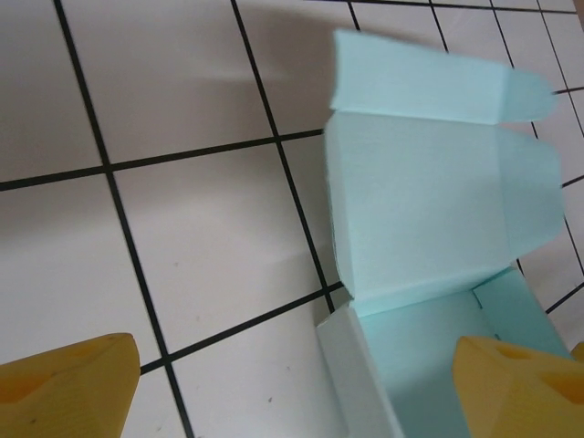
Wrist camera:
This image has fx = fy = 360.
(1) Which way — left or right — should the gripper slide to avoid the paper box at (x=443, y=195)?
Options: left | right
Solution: left
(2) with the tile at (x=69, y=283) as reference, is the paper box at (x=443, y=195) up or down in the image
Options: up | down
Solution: up
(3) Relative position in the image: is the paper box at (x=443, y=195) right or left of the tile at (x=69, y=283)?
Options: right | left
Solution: right
